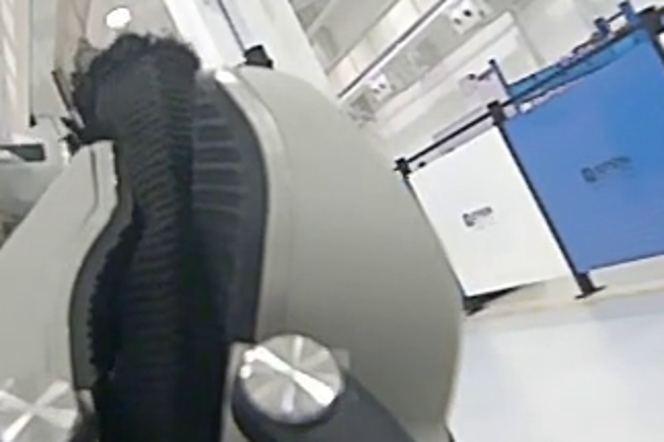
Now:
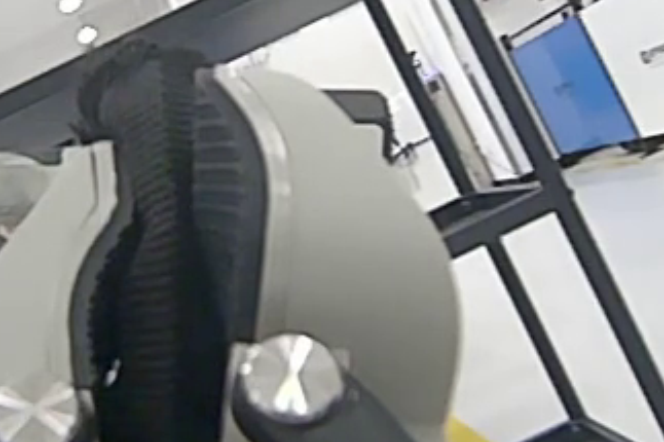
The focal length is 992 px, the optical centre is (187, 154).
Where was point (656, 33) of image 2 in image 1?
[477, 198]
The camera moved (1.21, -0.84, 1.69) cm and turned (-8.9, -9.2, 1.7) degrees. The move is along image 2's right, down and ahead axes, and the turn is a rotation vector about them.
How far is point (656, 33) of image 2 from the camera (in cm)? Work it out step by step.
Match in image 1: (477, 198)
Lens distortion: too large to triangulate
Depth ≈ 466.7 cm
